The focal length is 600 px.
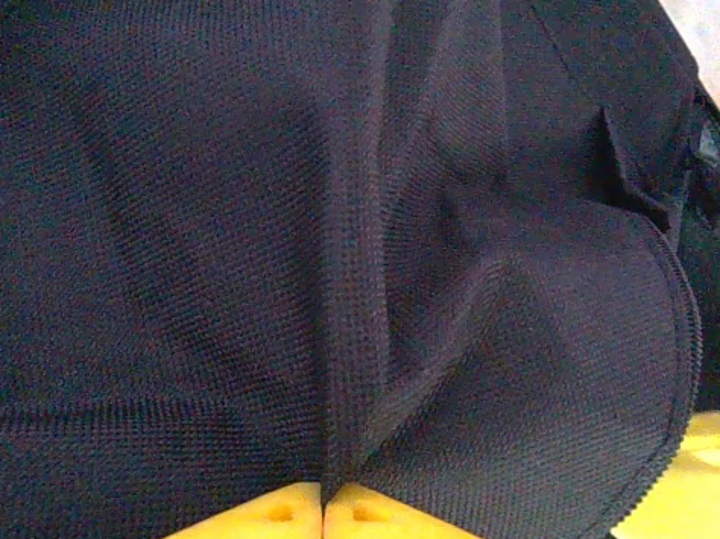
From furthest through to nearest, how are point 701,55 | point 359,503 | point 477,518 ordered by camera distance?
point 701,55 → point 477,518 → point 359,503

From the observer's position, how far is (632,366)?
121 millimetres

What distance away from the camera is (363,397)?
96mm

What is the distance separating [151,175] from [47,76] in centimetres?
2.9

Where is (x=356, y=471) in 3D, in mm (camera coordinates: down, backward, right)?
(33, -96, -1)

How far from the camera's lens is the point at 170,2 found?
0.387 ft

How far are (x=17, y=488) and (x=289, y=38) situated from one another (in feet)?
0.309

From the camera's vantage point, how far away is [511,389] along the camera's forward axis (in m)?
0.114

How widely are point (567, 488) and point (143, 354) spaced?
3.14 inches

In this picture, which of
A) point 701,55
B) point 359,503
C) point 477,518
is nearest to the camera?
point 359,503

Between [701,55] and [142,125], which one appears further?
[701,55]

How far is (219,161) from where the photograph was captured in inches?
4.45

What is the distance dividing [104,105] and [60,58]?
1.3cm

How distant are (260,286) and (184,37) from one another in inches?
2.03

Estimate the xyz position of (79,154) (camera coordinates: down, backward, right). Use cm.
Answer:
(-2.2, -11.2, -5.4)

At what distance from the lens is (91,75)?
11.3cm

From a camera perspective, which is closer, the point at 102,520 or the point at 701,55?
the point at 102,520

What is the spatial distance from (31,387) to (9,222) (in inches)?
1.24

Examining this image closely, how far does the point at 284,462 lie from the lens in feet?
0.333

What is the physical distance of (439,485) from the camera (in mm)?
103

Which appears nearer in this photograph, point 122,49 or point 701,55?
point 122,49

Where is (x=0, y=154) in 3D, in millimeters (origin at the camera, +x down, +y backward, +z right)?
(-22, -109, -68)

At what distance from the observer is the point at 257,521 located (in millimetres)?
75
